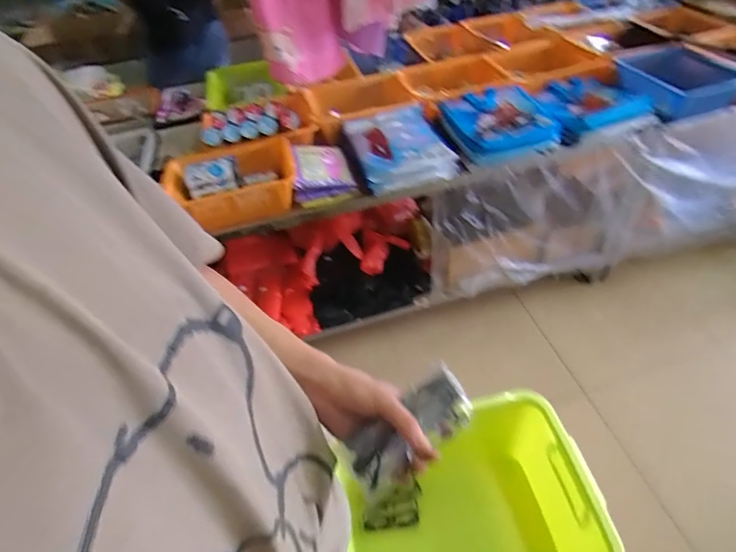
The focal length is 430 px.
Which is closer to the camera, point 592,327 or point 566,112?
point 566,112

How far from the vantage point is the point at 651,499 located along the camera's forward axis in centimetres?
134.5

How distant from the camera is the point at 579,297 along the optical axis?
1958 mm

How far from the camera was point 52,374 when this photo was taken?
211mm

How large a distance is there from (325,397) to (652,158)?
5.479 ft

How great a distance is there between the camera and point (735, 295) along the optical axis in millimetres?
1765

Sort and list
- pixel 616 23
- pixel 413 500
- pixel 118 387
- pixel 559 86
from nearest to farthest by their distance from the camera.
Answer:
pixel 118 387
pixel 413 500
pixel 559 86
pixel 616 23

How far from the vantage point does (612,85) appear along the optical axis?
161.9 centimetres

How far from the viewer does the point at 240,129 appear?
1.38m

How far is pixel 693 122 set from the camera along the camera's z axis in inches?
57.50

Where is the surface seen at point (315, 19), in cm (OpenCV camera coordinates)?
(-15.8, -79.4, 134.3)

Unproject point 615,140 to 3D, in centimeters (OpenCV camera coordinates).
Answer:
(88.6, -48.4, 149.0)

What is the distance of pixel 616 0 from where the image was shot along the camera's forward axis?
220.1cm

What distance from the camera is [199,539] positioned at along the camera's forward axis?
0.962 feet

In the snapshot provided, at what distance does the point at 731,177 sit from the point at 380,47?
5.717 feet

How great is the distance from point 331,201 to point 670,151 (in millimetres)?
1289

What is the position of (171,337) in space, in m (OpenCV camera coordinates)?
(-0.128, 0.040, 0.289)

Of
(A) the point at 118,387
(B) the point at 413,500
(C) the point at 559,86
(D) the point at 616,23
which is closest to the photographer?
(A) the point at 118,387

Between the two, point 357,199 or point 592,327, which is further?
point 592,327

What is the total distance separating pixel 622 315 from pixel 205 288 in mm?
1952

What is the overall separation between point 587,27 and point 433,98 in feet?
3.56

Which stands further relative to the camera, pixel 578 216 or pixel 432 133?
pixel 578 216

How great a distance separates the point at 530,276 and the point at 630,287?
0.55 meters
